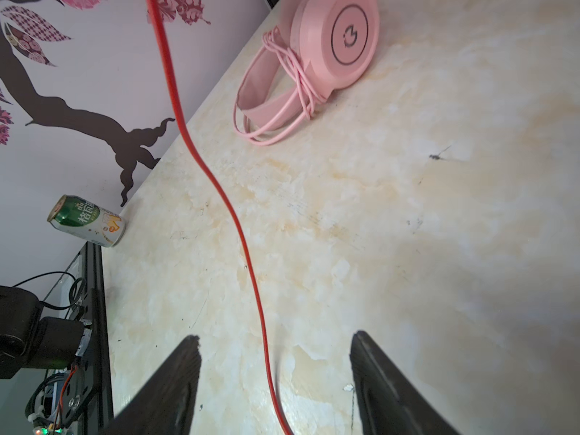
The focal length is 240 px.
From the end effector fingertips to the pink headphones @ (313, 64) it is 0.261 m.
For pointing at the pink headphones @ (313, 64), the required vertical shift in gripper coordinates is up.
